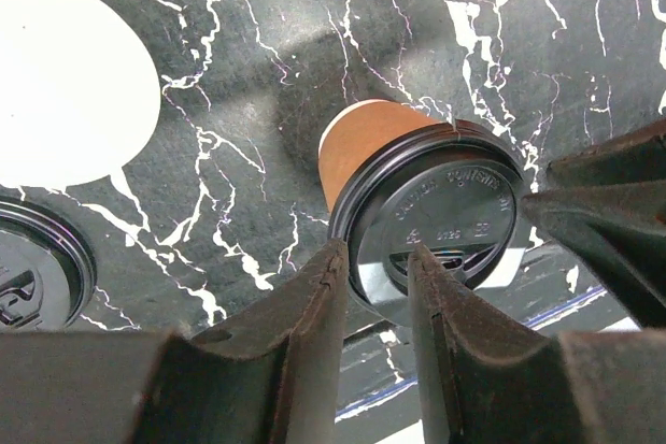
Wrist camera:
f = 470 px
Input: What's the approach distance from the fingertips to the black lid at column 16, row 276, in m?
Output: 0.027 m
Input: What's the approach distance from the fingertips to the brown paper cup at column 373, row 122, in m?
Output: 0.074 m
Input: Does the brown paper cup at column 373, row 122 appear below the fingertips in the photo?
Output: no
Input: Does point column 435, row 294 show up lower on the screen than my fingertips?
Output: yes
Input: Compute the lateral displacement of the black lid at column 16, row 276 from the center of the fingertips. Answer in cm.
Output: left: 17.3 cm
